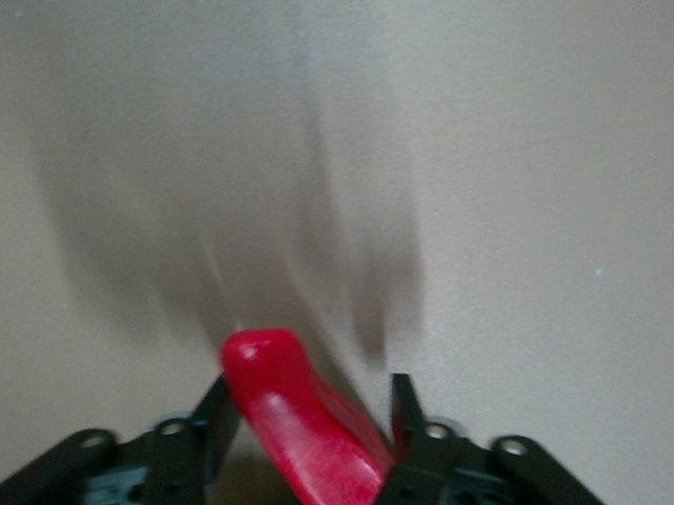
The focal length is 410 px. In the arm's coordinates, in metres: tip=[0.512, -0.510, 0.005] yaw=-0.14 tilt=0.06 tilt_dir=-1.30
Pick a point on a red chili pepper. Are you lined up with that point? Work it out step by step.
Red chili pepper: at (299, 420)
Where the gripper would land: (314, 411)
Gap right in the picture: about -0.003 m
Gap up in the picture: about 0.015 m, after correcting for the viewing angle (in raw pixels, the point is below the landing spot)
Picture right, in the arm's axes = (cos(yaw), sin(yaw)) = (cos(-0.14), sin(-0.14)) = (0.990, -0.140)
Picture up, in the arm's axes = (-sin(yaw), cos(yaw)) = (0.140, 0.990)
Move = gap right * picture right + gap up * picture up = -0.003 * (0.990, -0.140) + 0.015 * (0.140, 0.990) = (-0.001, 0.015) m
New position = tip + move = (0.512, -0.510) + (-0.001, 0.015) = (0.511, -0.495) m
Distance to move = sqrt((-0.001)^2 + 0.015^2) = 0.015 m
Lined up (within 0.02 m)? 0.015 < 0.02, so yes
